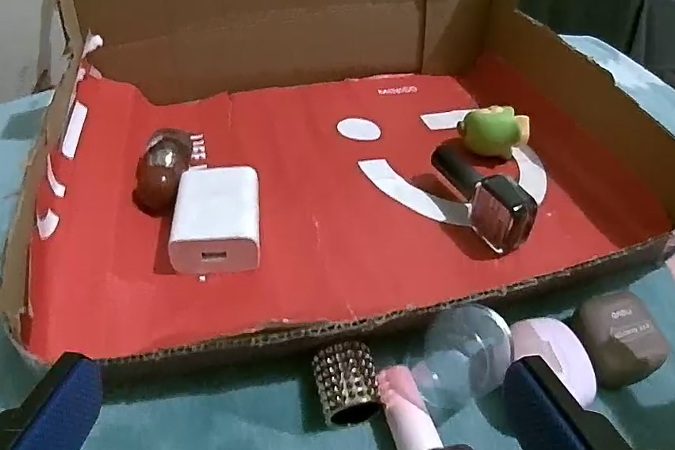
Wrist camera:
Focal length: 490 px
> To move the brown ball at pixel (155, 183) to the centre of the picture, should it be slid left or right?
right
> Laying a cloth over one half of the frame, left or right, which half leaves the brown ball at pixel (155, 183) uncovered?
right
